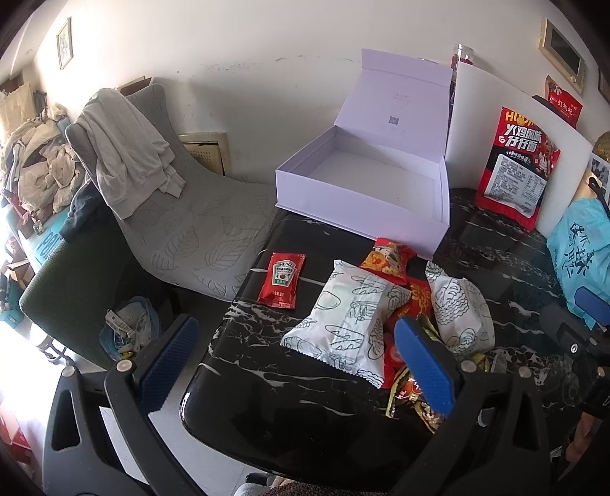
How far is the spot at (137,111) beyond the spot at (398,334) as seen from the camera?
~18.5 in.

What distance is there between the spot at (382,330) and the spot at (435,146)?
~14.2 in.

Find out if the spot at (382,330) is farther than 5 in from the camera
Yes.

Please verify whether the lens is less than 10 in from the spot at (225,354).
Yes.

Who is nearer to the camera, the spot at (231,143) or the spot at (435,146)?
The spot at (435,146).

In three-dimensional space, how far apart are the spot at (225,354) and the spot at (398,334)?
~6.1 in.

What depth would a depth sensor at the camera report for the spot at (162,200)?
~27.0 in.

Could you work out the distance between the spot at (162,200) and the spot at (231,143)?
~13.7 in.

